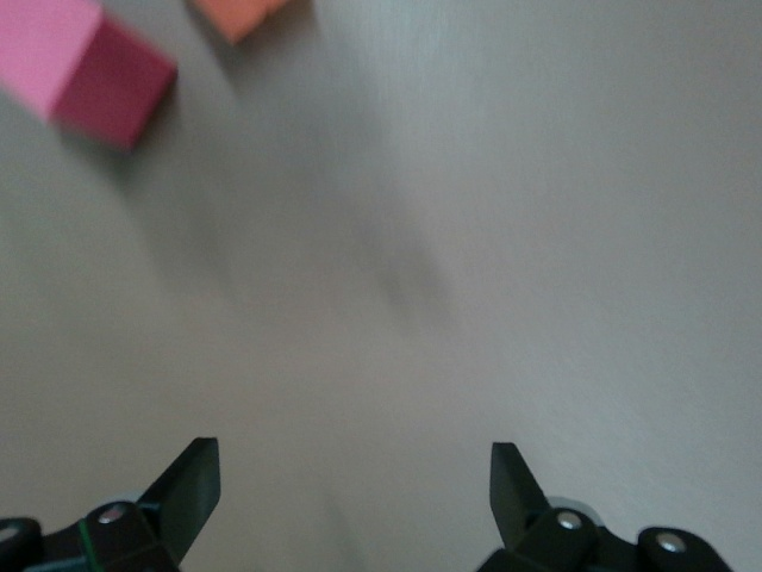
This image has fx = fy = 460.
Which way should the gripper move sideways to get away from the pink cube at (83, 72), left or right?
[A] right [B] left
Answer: A
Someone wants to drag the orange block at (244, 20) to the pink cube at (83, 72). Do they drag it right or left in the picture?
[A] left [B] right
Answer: A
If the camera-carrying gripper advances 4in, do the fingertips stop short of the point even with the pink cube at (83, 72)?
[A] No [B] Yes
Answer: A
